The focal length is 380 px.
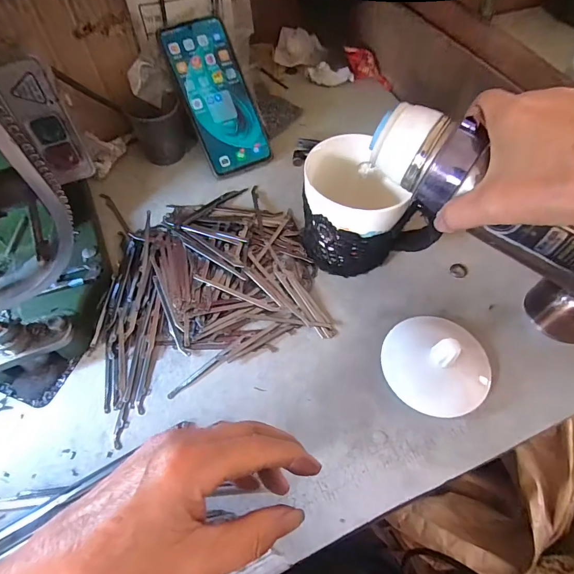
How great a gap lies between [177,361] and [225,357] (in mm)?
41

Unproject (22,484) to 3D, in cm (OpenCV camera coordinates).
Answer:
(-19.3, 14.4, 26.5)

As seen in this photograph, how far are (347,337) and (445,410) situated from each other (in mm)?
97

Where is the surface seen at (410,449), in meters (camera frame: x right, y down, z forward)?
(0.094, 0.124, 0.283)

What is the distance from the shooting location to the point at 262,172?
450 millimetres

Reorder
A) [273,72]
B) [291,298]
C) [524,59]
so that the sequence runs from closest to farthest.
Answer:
[291,298] < [524,59] < [273,72]

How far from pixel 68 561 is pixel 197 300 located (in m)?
0.222

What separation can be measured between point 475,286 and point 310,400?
0.202m

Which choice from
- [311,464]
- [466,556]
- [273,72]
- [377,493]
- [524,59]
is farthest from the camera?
[273,72]

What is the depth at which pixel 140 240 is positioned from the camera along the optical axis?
1.258ft

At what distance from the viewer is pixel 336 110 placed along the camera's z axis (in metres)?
0.526

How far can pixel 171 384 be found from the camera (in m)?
0.309

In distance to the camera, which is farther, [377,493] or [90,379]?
[90,379]

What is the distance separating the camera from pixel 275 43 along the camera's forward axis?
22.52 inches

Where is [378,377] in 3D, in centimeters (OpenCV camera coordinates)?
(7.7, 7.6, 31.4)

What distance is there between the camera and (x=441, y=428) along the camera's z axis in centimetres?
29.1

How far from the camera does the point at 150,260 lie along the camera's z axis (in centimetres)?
36.9

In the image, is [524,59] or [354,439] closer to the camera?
[354,439]

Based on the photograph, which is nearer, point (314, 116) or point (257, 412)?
point (257, 412)

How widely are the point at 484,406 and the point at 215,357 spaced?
0.226 meters

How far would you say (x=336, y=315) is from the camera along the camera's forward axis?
0.347 m

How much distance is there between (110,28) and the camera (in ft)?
1.296

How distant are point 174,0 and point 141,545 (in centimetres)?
50.1
